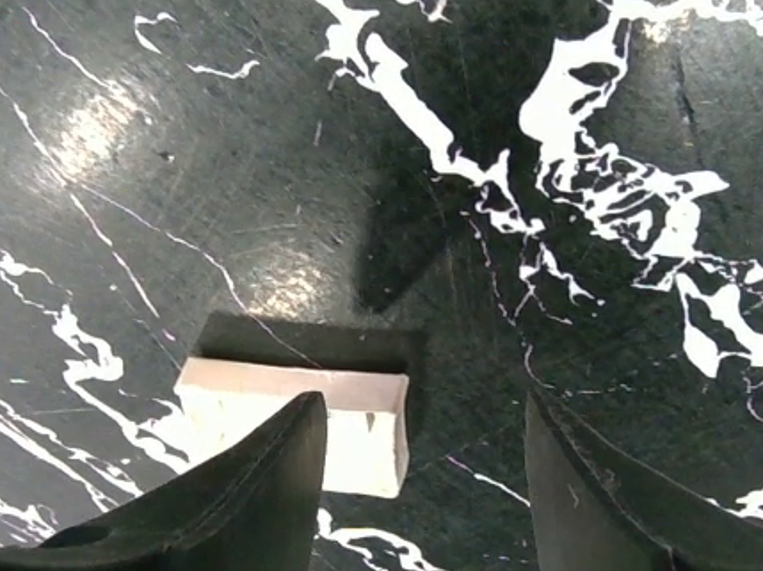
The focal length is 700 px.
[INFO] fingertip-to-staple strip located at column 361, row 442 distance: 23 millimetres
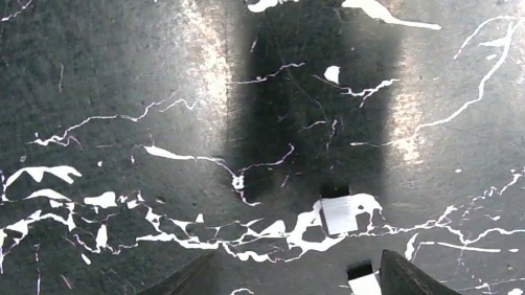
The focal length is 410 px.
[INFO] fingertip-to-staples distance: 30 millimetres
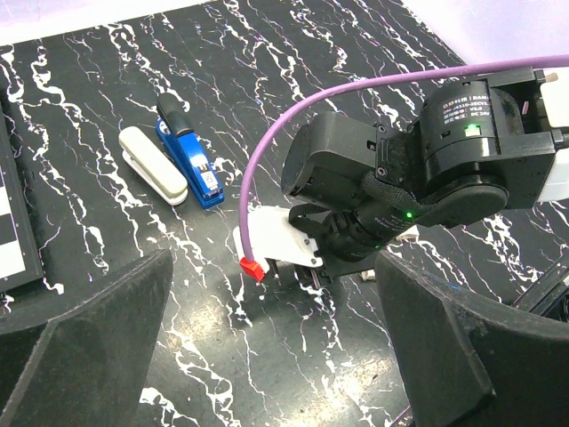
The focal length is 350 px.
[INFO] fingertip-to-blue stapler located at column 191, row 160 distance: 313 millimetres
